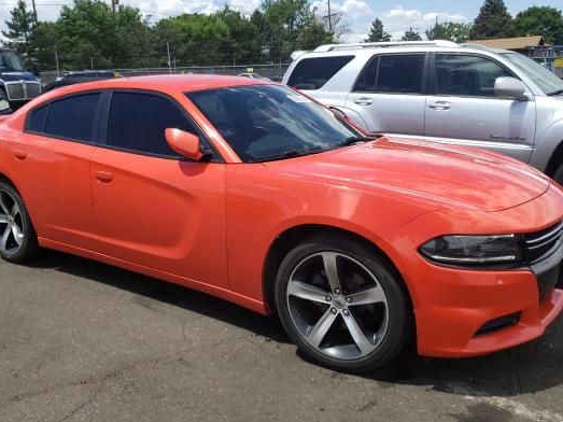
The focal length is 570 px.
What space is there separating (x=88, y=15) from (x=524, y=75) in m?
77.2

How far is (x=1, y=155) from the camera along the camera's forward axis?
4.61m

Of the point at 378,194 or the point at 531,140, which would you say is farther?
the point at 531,140

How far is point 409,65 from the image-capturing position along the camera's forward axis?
23.0ft

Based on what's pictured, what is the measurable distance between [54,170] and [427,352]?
9.70 feet

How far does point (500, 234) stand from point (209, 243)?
5.28 feet

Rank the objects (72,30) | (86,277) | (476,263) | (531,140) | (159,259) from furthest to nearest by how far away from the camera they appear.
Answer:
(72,30)
(531,140)
(86,277)
(159,259)
(476,263)

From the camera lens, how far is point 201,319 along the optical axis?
3.72m

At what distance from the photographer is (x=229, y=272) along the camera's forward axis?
131 inches

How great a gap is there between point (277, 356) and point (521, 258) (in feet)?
4.58

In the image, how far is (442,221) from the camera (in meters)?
2.66

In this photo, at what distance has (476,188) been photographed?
2960 millimetres

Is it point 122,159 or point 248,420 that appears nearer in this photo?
point 248,420

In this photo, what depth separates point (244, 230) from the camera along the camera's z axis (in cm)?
320

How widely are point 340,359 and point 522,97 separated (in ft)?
14.3

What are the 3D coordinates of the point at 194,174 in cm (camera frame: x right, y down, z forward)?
(-53, -22, 341)

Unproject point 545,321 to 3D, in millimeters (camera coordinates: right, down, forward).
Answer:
(1295, 542, 2842)

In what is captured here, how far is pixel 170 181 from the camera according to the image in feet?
11.5

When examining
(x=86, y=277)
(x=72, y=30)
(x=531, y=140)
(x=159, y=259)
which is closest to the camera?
(x=159, y=259)

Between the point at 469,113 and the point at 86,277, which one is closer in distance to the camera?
the point at 86,277

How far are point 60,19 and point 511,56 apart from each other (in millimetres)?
79315

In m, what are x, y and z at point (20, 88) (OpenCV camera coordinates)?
(-8.86, -4.16, 18.96)

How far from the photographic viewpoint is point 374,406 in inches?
108
